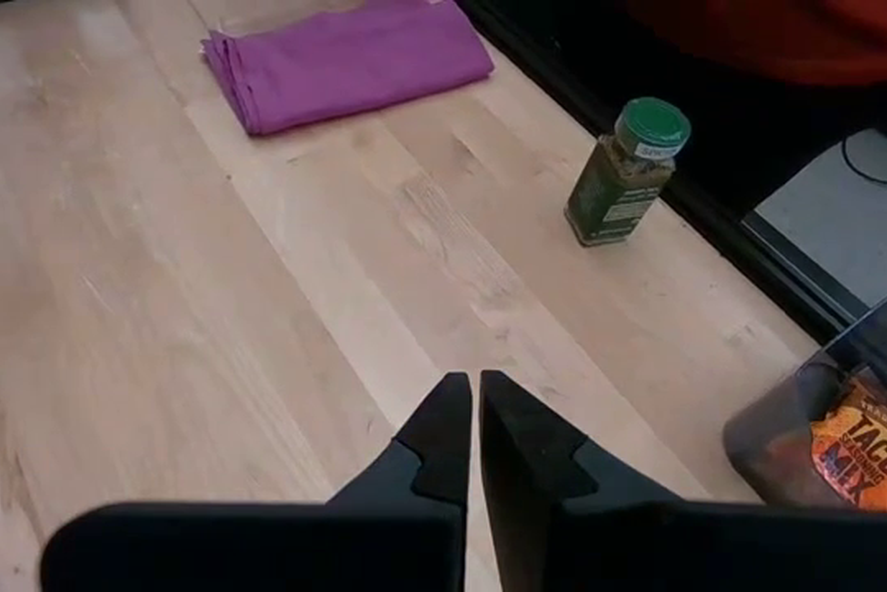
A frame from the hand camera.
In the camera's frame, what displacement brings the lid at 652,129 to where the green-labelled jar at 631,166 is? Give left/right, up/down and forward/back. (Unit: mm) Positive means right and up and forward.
(-8, -20, +15)
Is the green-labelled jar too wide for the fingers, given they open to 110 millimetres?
no
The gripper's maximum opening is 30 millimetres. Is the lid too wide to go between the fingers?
yes
